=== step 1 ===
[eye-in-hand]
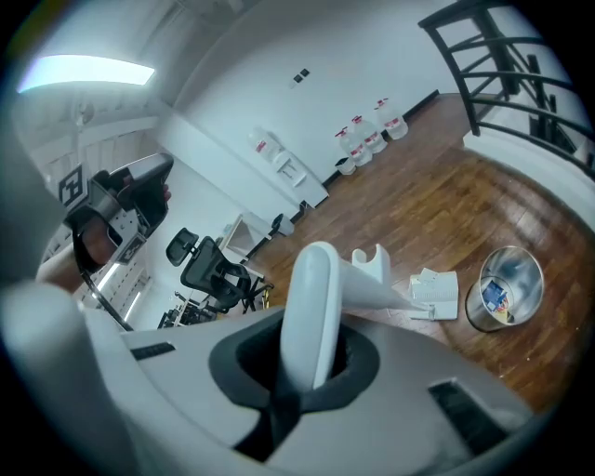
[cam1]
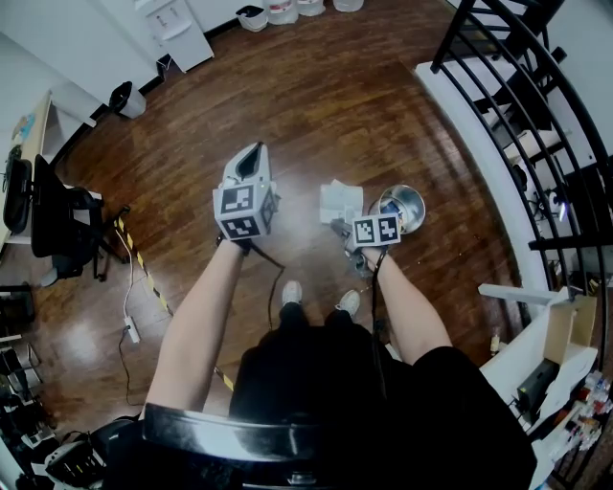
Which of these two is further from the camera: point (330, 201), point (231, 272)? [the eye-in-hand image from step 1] Point (330, 201) sits farther back.
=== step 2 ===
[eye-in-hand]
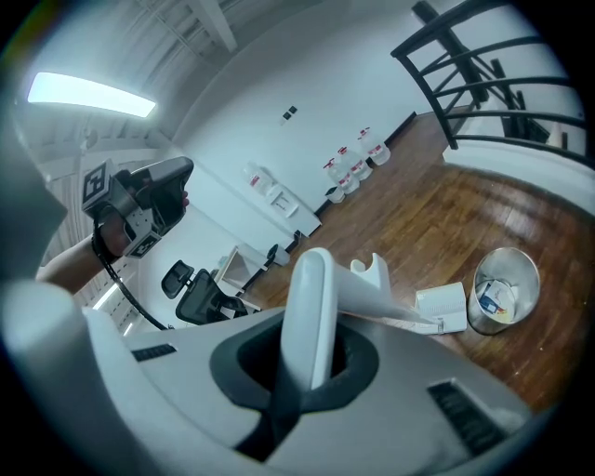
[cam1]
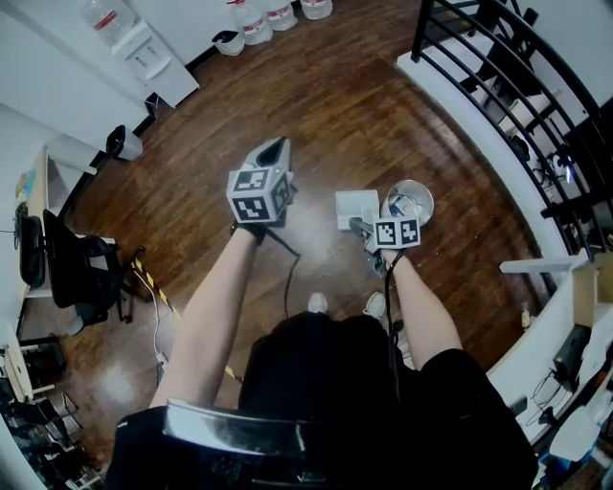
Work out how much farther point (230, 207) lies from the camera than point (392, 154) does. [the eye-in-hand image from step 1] About 1.00 m further away.
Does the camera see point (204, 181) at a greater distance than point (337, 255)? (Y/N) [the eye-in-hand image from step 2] Y.
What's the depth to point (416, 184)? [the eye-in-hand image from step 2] Approximately 1.00 m.
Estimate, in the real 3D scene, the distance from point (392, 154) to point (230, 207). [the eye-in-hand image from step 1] Looks like 2.52 m.
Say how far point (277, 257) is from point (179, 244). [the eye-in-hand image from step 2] Straight line: 2.02 m.
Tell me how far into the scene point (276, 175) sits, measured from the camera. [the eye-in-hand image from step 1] Around 1.94 m.
